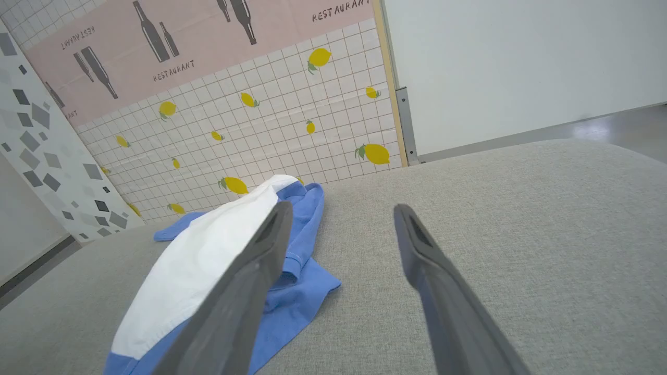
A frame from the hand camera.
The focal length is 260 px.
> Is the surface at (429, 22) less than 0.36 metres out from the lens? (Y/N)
N
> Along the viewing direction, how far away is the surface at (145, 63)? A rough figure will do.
~0.86 metres
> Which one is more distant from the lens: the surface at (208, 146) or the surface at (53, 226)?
the surface at (53, 226)
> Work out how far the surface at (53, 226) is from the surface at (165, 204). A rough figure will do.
~1.16 metres
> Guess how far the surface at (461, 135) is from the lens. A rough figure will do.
~1.05 metres
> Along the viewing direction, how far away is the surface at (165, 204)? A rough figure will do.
~1.18 metres
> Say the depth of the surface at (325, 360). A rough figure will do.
~0.18 metres
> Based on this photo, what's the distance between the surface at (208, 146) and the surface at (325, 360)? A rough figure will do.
~1.00 metres
